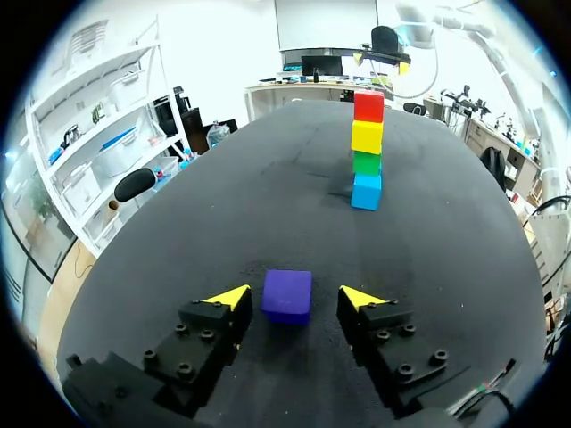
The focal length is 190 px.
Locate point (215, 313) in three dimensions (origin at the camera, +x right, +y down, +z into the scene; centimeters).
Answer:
(-3.5, 4.2, 7.0)

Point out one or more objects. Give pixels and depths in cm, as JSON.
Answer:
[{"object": "purple cube", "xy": [288, 295], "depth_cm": 11.1}]

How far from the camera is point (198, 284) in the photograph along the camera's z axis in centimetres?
14.9

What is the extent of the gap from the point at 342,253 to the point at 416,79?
2.562 m

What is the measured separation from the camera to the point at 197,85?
164.0cm

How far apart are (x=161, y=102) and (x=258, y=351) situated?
1937 mm

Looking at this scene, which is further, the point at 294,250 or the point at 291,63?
the point at 291,63

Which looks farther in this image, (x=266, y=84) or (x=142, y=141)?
(x=266, y=84)

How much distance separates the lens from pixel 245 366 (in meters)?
0.100

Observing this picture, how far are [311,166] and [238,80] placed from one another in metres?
2.844

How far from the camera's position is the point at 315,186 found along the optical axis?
24.1 centimetres

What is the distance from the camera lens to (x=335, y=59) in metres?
2.033

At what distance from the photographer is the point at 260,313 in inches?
5.16

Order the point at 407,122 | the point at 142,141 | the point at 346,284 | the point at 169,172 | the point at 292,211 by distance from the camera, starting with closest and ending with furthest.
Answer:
the point at 346,284 → the point at 292,211 → the point at 407,122 → the point at 169,172 → the point at 142,141

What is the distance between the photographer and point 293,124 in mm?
448

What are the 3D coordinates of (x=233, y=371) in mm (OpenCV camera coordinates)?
(-44, 111, 96)

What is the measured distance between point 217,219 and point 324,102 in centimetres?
70.7

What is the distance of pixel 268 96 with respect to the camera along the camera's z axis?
2.848 m
